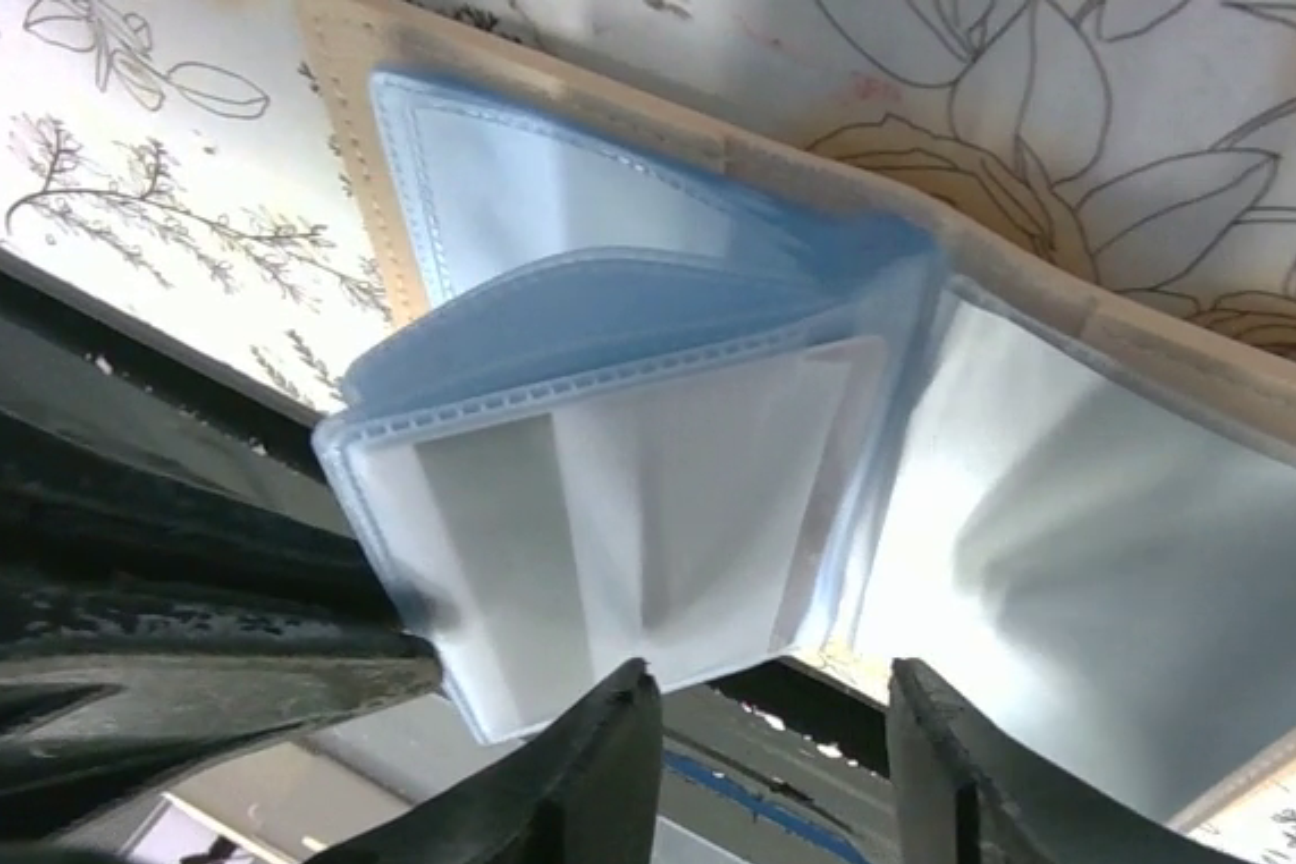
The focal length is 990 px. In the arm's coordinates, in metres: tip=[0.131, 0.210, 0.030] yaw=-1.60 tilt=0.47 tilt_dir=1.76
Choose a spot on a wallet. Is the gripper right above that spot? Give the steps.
Wallet: pixel (752, 425)
Going straight down, the gripper lands at: (801, 626)
Gap right in the image ≈ -0.003 m
Gap up in the image ≈ 0.053 m
Image right, in the arm's axes = (cos(yaw), sin(yaw)) = (cos(-1.60), sin(-1.60)) = (-0.029, -1.000)
Image up, in the arm's axes = (-sin(yaw), cos(yaw)) = (1.000, -0.029)
Move = gap right × image right + gap up × image up = -0.003 × (-0.029, -1.000) + 0.053 × (1.000, -0.029) = (0.053, 0.001) m
Goal = tip + move = (0.131, 0.210) + (0.053, 0.001) = (0.184, 0.211) m
Distance to move = √(0.053² + 0.001²) = 0.053 m
Lined up (within 0.02 m)? 0.053 ≥ 0.02, so no
